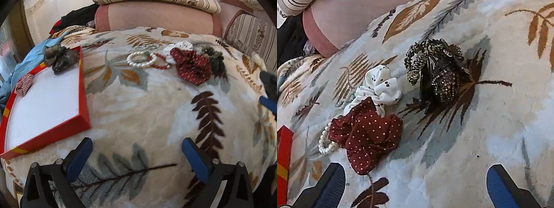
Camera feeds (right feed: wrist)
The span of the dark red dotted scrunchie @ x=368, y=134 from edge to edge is 6 centimeters.
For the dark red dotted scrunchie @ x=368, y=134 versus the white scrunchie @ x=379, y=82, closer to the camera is the dark red dotted scrunchie.
